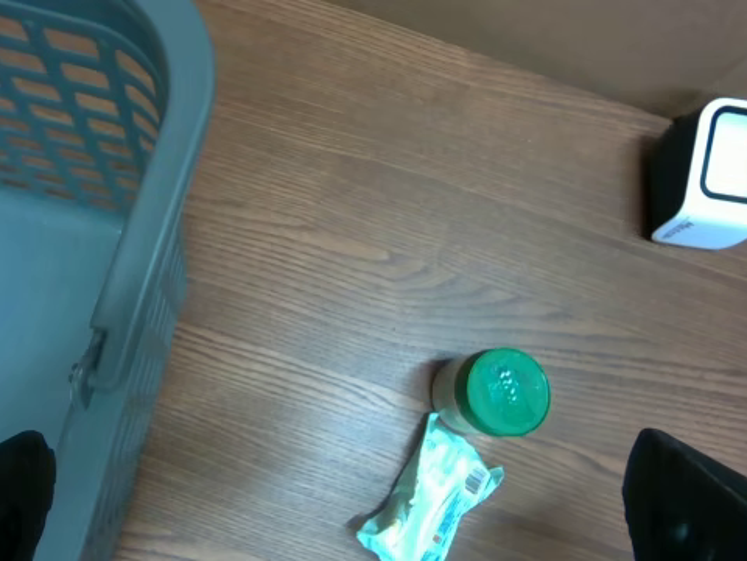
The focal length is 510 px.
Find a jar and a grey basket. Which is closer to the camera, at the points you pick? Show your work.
Jar: pixel (492, 384), depth ≈ 37.3 cm
Grey basket: pixel (17, 109), depth ≈ 30.7 cm
Compare the depths: 30.7 < 37.3
Answer: grey basket
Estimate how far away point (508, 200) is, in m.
0.509
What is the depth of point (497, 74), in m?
0.545
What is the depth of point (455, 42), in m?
0.549
